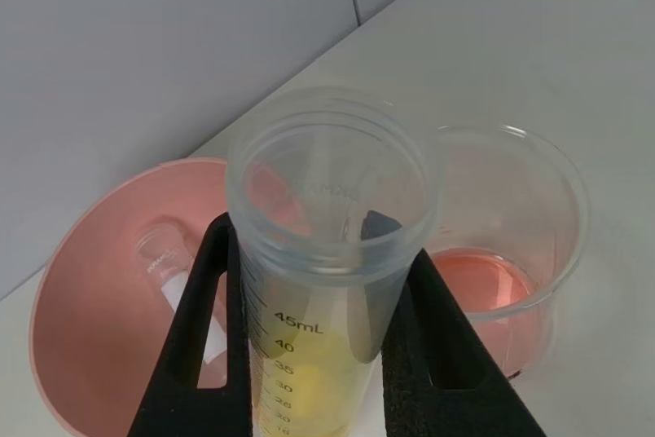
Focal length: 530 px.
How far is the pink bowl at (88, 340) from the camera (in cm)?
26.4
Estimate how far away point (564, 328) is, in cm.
25.5
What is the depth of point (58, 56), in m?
0.288
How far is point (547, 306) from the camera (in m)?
0.261
